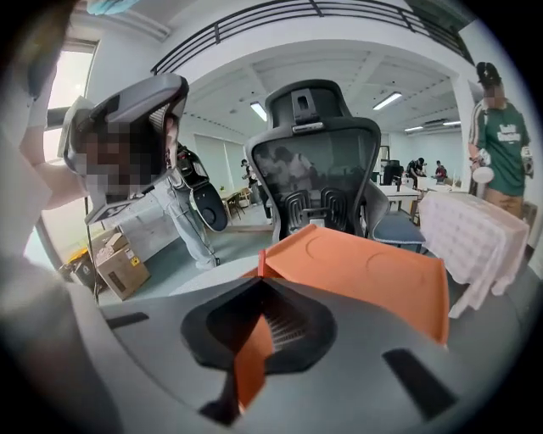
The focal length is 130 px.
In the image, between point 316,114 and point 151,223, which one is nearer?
point 316,114

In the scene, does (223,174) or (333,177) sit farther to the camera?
(223,174)

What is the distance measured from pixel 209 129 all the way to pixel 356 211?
4.203 m

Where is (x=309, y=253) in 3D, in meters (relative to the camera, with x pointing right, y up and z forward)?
(0.069, -0.059, 0.198)

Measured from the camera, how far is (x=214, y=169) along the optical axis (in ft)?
11.786

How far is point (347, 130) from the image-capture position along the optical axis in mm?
329

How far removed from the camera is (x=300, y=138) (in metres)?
0.391

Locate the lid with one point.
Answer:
(365,272)

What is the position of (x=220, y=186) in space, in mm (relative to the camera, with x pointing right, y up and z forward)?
(-1469, 957, 3872)

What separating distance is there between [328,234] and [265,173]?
1.317 feet

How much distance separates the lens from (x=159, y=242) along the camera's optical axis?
188.4cm

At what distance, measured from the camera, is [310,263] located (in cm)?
17.8

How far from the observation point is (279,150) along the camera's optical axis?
448 mm

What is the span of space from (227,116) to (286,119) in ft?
12.093

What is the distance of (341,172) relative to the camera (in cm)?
44.0

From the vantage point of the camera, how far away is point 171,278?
1.364 meters

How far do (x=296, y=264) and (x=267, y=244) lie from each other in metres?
1.972

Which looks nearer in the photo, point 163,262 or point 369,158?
point 369,158
